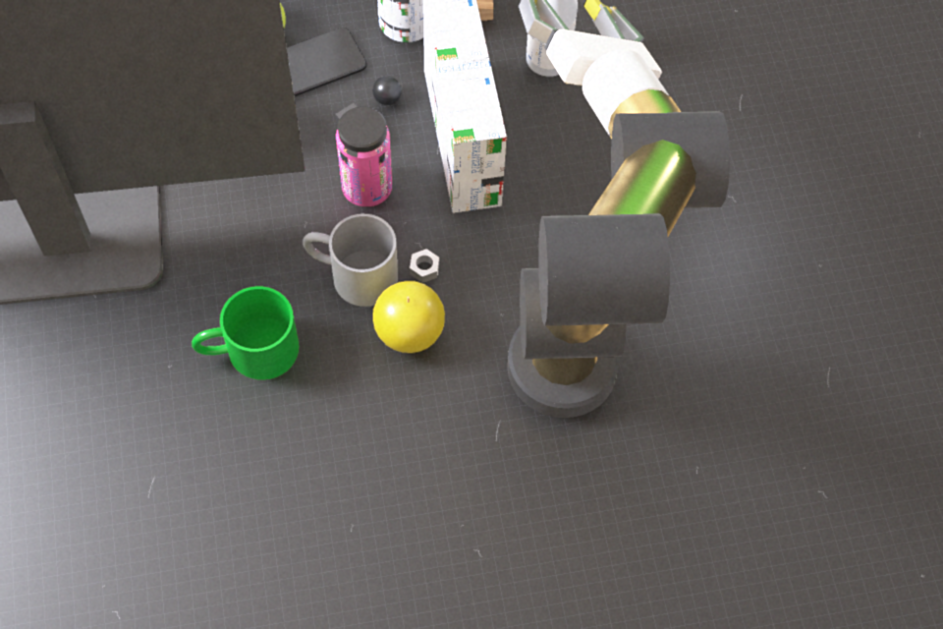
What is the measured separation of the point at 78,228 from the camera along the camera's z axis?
1.692 metres

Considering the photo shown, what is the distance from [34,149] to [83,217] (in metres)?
0.184

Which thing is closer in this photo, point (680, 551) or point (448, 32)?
point (680, 551)

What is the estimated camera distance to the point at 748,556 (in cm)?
159.5

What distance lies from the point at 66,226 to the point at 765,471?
0.842 m

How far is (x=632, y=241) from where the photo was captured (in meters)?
1.252

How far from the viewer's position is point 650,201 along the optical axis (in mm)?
1335

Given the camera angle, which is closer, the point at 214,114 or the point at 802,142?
the point at 214,114

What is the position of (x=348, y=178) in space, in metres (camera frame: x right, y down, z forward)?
(-0.146, -0.161, 1.736)

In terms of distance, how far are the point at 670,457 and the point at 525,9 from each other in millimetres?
523

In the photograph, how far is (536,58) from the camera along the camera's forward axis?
73.13 inches

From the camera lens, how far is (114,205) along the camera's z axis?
5.806 ft

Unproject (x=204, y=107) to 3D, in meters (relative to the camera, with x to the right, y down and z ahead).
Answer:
(-0.284, -0.220, 1.561)

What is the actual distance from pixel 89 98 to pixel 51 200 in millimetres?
163

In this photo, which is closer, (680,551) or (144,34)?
(144,34)

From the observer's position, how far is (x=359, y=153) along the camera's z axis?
1.684 m

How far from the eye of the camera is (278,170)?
5.532 ft
